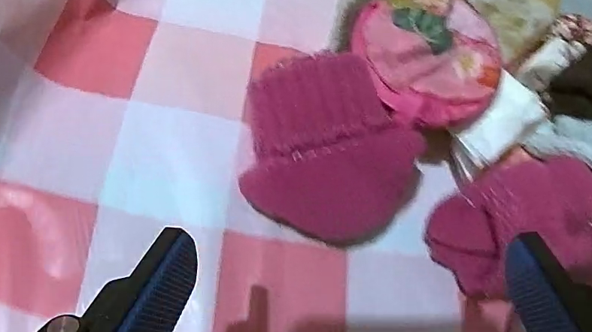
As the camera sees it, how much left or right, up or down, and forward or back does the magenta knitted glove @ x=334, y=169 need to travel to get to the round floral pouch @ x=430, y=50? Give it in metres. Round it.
0.04 m to the right; 0.05 m up; 0.03 m forward
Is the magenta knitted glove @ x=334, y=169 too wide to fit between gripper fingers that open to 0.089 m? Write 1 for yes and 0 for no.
0
